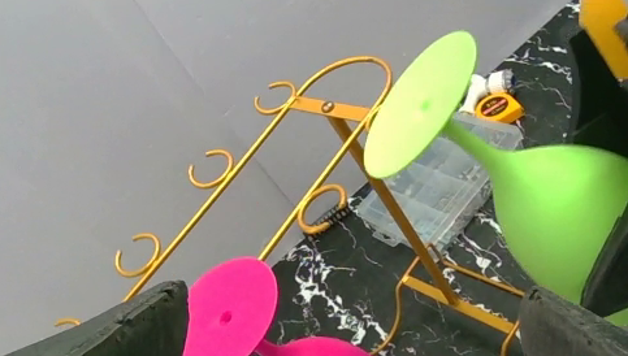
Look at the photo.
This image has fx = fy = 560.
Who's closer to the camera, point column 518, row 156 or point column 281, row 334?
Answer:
The closer one is point column 518, row 156.
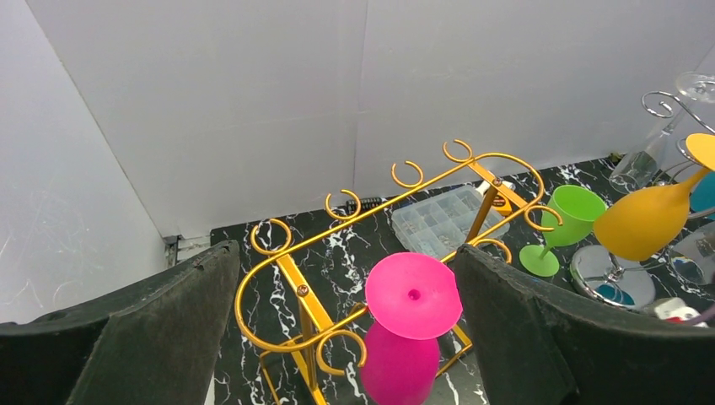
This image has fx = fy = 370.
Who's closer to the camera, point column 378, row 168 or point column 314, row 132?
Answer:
The closer one is point column 314, row 132.
